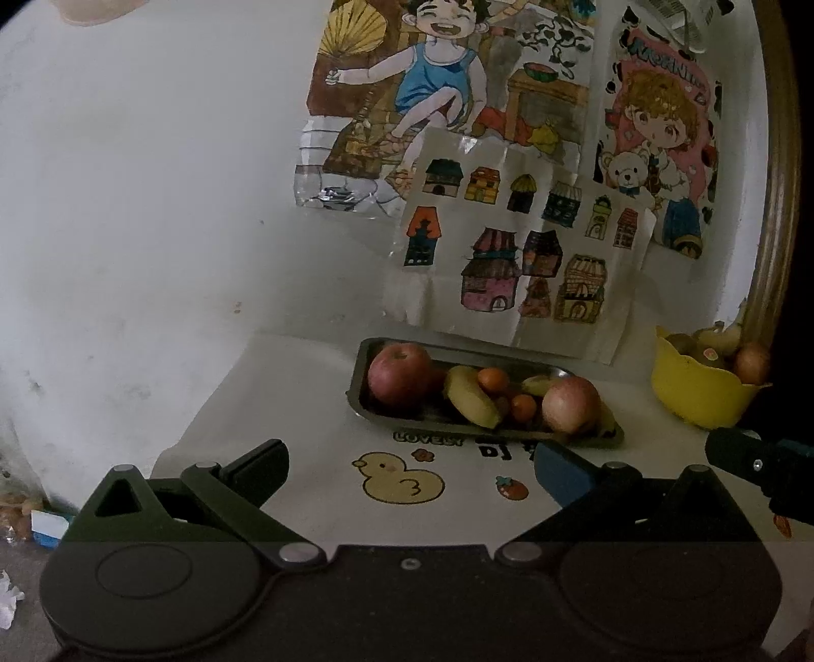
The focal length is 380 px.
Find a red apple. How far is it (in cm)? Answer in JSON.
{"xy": [400, 373], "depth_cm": 37.1}
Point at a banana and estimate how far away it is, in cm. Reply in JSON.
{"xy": [462, 389], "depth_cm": 37.2}
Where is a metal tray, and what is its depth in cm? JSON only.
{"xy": [436, 417], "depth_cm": 37.5}
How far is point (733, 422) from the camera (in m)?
0.41
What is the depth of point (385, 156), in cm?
44.0
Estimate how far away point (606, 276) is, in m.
0.51
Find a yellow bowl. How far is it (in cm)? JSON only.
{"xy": [707, 396], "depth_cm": 40.0}
